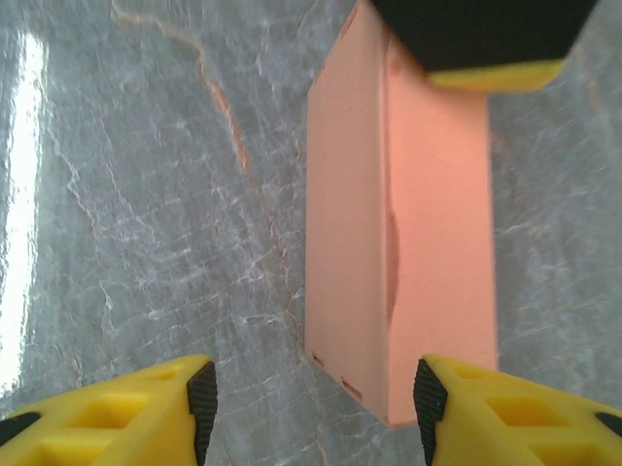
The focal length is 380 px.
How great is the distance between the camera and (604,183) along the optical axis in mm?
280

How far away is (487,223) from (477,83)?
47 millimetres

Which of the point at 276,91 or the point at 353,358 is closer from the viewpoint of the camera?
the point at 353,358

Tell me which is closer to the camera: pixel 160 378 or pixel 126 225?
pixel 160 378

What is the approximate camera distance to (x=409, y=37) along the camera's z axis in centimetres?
10.5

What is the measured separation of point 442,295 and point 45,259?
181 millimetres

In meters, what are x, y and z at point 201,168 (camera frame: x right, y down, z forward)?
(-0.061, -0.033, 0.205)

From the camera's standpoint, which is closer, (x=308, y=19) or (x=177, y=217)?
(x=177, y=217)

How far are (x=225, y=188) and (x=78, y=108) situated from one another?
0.083 metres

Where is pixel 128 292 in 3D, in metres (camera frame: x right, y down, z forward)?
(-0.093, 0.032, 0.190)

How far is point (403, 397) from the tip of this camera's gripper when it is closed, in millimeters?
38

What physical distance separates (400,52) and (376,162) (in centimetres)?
3.5

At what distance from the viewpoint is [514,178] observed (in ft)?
0.848

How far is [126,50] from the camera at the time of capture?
0.199 meters

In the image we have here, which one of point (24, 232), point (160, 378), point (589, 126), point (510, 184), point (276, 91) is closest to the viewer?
point (160, 378)

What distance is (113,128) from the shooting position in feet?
0.638

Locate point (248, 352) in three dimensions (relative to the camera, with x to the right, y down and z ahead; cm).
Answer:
(-3.6, 6.6, 20.3)

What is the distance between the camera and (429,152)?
12.2 cm

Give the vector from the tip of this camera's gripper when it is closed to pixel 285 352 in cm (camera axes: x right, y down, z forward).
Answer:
(-1.7, 3.2, 11.4)

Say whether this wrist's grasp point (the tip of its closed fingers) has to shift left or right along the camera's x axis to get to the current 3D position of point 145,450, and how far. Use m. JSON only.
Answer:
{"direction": "left", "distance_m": 0.027}

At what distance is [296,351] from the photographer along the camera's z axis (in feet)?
0.688

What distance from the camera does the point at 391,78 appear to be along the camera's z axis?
0.385 ft

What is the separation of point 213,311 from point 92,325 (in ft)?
0.188

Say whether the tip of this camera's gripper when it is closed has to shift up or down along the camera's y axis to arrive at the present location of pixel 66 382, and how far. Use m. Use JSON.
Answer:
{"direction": "down", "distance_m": 0.037}

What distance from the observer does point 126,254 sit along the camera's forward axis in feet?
0.627

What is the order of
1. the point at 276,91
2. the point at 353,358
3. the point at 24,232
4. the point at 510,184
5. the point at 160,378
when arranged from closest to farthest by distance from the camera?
the point at 160,378, the point at 353,358, the point at 24,232, the point at 276,91, the point at 510,184
